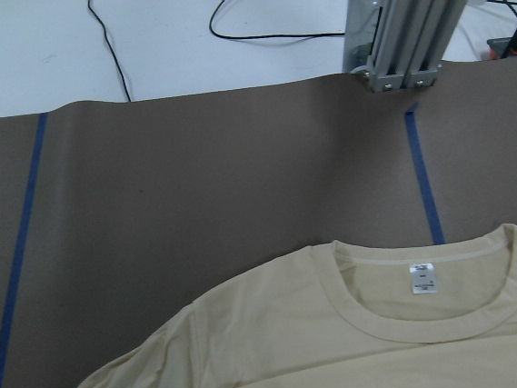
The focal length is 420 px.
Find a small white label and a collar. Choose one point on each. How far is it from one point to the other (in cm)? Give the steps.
Small white label: at (422, 279), depth ≈ 36.4 cm
Collar: at (429, 323), depth ≈ 35.0 cm
Gap in the image plane ≈ 3.4 cm
Depth gap = 36.4 - 35.0 = 1.4 cm
Straight-line distance = √(gap in the image plane² + depth gap²) = √(3.4² + 1.4²) = 3.7 cm
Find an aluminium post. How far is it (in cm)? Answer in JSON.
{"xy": [401, 46], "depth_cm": 39.0}
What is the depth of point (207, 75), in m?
0.620
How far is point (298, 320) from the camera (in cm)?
36.0
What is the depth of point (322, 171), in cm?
41.8
